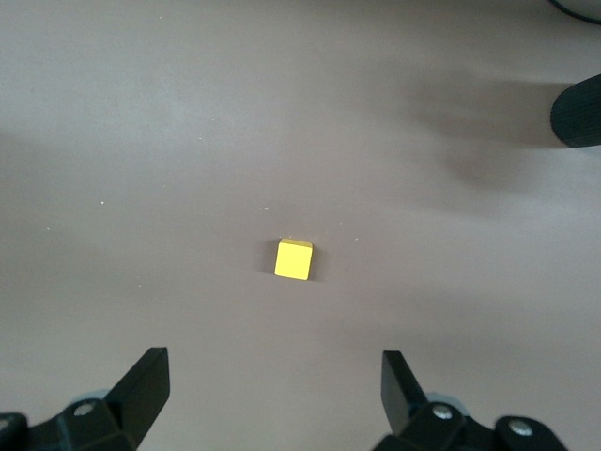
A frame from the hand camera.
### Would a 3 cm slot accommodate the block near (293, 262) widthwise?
no

